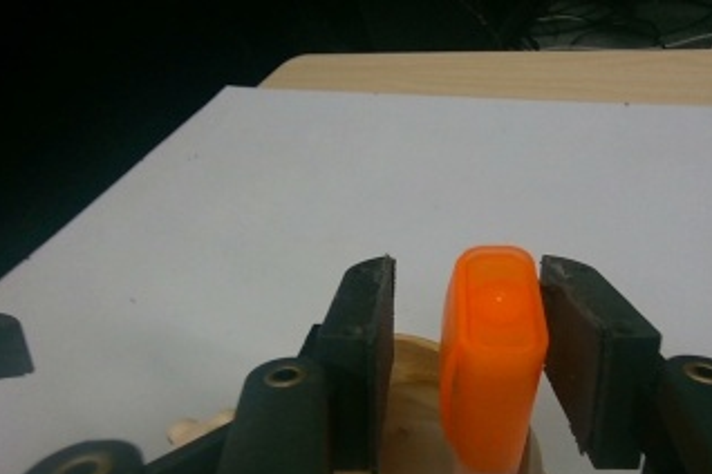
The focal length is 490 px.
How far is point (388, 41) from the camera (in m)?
1.398
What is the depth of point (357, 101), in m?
0.400
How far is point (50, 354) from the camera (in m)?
0.304
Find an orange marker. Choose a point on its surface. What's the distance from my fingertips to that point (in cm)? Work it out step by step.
Where the fingertips would meet: pixel (462, 295), depth: about 11.2 cm
Orange marker: pixel (493, 358), depth: about 6.3 cm
Forward = object depth - fingertip depth = 6.3 - 11.2 = -4.9 cm
Right of the fingertips: about 0.0 cm
Down from the fingertips: about 0.5 cm
Total distance = sqrt(forward^2 + right^2 + down^2) = sqrt((-4.9)^2 + 0.0^2 + 0.5^2) = 4.9 cm
